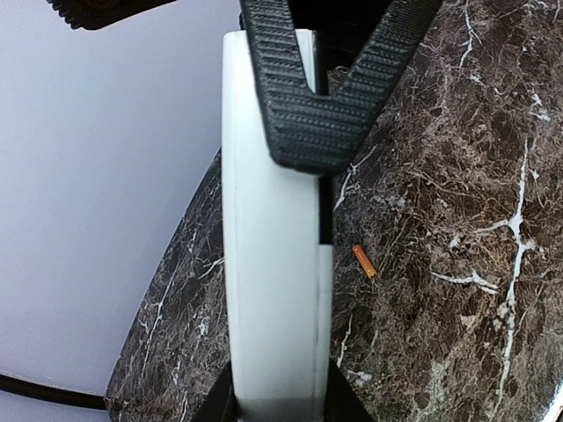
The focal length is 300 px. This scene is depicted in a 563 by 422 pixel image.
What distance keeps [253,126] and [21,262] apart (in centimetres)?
67.1

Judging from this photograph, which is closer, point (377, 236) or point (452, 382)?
point (452, 382)

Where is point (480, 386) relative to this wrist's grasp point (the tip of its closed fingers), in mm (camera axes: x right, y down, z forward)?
(177, 97, 97)

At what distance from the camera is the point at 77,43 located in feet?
1.471

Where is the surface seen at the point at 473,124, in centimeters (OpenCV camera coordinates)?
(23.6, -10.4, 29.3)

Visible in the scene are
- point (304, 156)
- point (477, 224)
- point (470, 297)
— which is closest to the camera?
point (304, 156)

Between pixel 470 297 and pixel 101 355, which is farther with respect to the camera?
pixel 101 355

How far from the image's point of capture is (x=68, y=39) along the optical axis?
433 millimetres

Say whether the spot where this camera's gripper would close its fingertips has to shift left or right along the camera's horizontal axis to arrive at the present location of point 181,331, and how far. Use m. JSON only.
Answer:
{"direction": "left", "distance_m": 0.166}

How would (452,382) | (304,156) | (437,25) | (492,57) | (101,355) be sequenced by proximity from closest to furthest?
(304,156) < (452,382) < (492,57) < (437,25) < (101,355)

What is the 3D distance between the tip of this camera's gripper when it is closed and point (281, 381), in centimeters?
2.8

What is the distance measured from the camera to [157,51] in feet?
1.834

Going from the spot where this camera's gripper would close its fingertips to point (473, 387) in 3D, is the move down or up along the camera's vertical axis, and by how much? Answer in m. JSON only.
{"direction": "down", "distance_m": 0.099}

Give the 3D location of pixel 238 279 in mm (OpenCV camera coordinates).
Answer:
(-8, 15, 65)

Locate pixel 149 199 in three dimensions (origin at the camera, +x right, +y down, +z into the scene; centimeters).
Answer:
(-27.3, -2.9, 62.8)

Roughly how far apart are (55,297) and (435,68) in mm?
834

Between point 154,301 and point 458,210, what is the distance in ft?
1.901

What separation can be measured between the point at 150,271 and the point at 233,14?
659mm

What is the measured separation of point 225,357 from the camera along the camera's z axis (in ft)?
1.307

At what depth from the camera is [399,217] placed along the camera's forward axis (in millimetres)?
318

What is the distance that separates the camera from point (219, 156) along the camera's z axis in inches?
26.04

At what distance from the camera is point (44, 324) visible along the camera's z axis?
0.515 meters

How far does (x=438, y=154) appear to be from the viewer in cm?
31.3

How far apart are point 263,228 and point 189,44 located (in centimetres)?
68.4

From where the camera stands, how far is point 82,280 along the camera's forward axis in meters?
0.561

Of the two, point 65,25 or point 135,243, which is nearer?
point 65,25

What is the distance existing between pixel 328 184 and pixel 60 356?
80.1 cm
